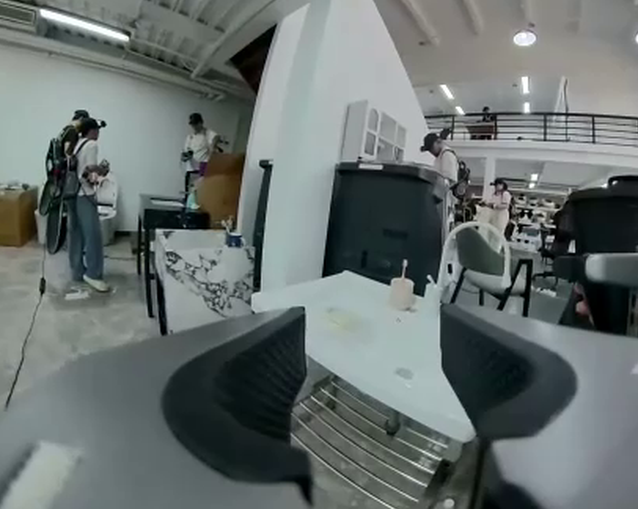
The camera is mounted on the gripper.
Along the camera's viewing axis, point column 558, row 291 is 78.0 inches out.
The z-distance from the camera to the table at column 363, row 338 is 27.1 inches.
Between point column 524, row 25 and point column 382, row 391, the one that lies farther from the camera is point column 524, row 25.
